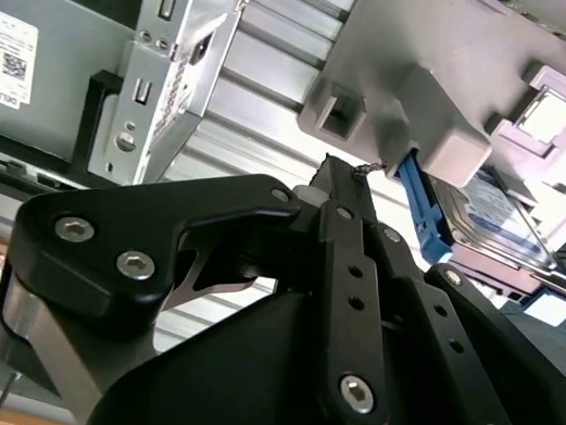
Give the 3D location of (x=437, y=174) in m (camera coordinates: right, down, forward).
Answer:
(0.082, -0.020, 0.224)

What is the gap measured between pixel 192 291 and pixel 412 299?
0.050 meters

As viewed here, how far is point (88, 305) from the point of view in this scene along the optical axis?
2.80 inches

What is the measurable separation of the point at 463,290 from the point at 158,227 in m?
0.078

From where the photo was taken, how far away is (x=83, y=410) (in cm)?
6.9

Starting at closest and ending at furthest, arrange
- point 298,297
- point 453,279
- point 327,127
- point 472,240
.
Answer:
1. point 298,297
2. point 453,279
3. point 472,240
4. point 327,127

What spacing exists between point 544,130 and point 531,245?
115 mm

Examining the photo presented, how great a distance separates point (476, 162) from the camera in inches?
8.54

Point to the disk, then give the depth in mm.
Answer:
(504, 224), 278 mm

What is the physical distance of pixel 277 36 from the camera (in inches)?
13.05

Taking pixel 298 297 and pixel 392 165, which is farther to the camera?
pixel 392 165

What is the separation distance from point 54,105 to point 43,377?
160mm

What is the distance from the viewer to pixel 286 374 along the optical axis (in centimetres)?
7.1

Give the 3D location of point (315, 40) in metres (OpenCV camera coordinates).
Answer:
(0.025, -0.133, 0.330)

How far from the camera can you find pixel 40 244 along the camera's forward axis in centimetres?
7.2

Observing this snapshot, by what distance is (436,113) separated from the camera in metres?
0.245

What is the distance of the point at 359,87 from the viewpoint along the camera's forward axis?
34.1 cm

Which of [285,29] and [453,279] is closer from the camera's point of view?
[453,279]
